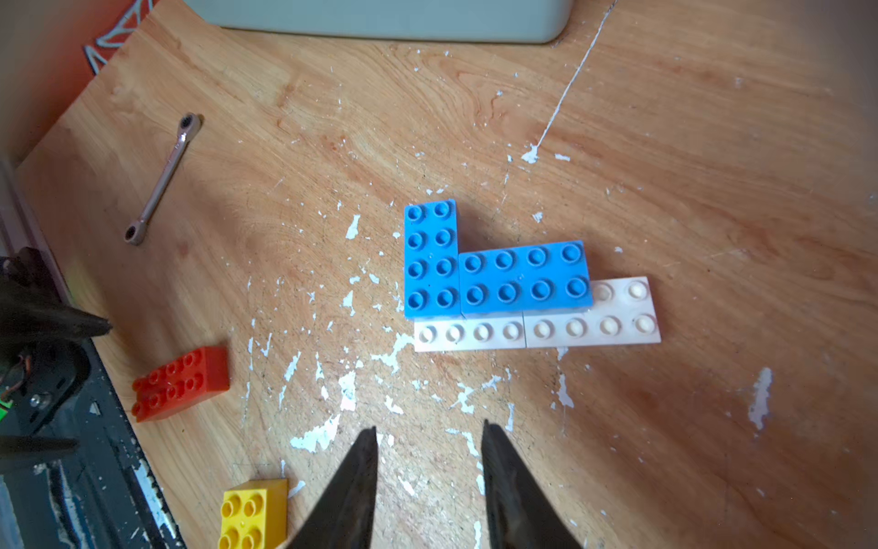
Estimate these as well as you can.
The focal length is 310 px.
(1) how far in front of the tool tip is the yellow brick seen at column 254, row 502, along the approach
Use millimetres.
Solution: about 42mm
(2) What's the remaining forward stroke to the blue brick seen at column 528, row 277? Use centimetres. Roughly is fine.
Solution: about 8cm
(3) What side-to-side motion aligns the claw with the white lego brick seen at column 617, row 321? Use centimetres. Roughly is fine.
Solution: 10cm to the right
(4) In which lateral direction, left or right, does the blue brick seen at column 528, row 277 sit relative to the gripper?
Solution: right
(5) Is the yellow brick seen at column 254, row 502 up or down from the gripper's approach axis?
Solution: down
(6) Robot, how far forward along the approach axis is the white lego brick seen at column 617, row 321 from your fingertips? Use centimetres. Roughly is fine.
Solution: about 7cm
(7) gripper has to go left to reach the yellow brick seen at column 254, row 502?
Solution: yes
